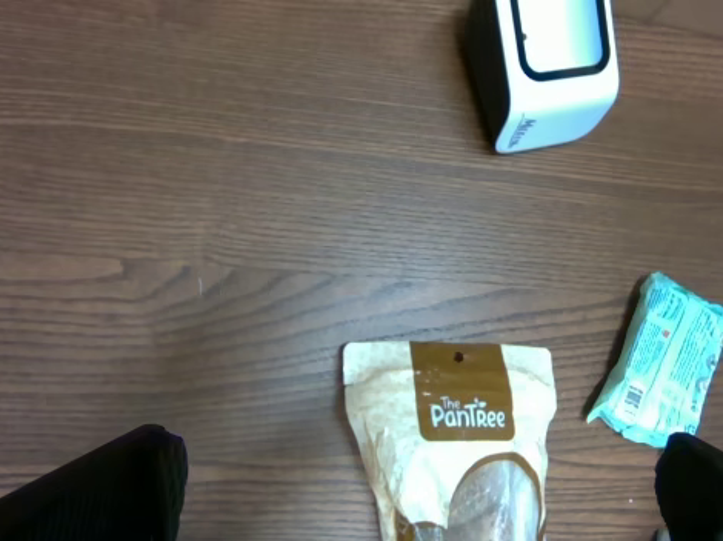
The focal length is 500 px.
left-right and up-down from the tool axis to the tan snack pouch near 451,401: 22 mm right, 137 mm down
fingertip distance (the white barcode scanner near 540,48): 309 mm
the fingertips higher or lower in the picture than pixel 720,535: higher
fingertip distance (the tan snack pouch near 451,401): 226 mm
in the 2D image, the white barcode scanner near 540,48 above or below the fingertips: above
